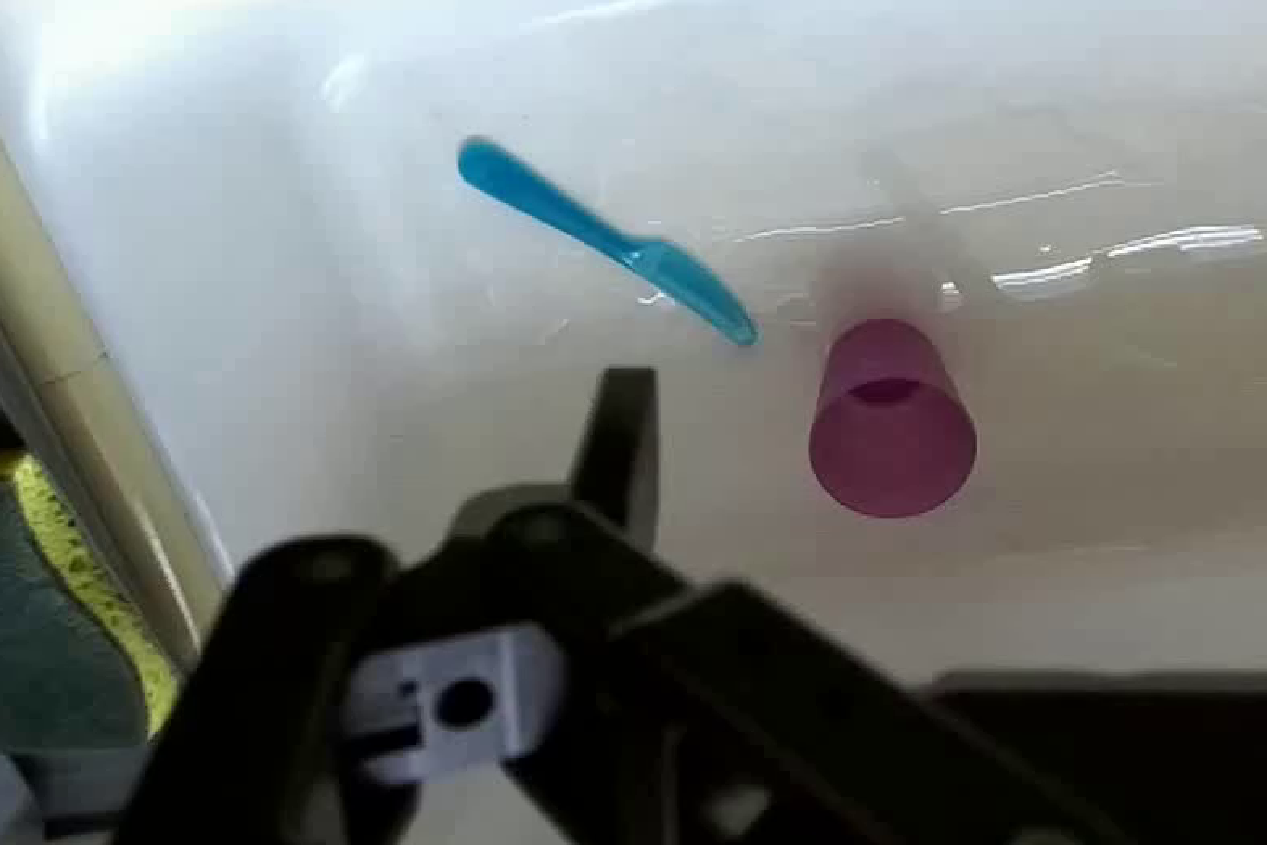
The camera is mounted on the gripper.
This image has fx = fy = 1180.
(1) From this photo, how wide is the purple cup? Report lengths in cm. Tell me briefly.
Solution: About 7.2 cm across.
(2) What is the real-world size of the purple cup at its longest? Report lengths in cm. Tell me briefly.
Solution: It's 10.2 cm long.
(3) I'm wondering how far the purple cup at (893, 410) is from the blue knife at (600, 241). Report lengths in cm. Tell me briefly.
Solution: roughly 16.8 cm
